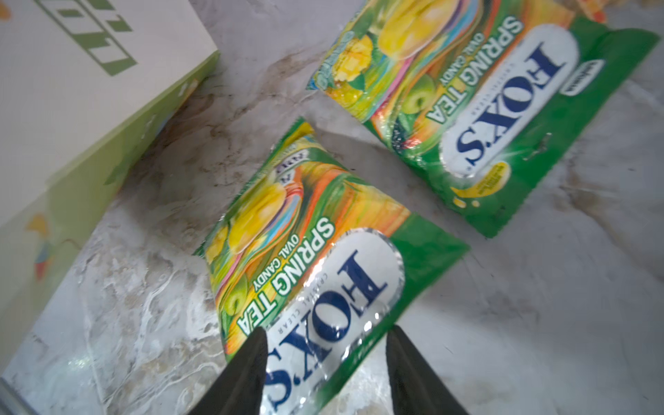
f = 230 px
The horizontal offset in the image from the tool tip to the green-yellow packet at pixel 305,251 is 0.4 inches to the left.
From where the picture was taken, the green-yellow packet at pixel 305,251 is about 4.7 inches away.
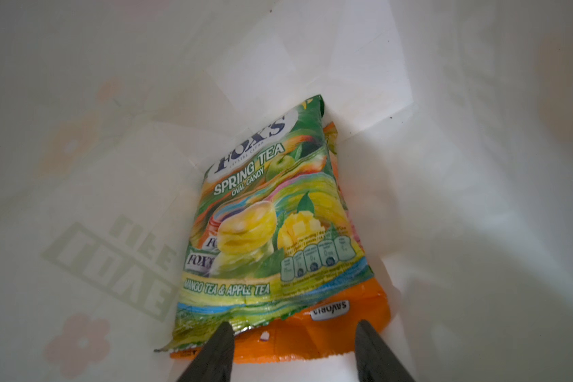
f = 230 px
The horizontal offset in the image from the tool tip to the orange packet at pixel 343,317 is 1.1 inches to the right.
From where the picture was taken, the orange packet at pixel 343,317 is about 4.8 inches away.
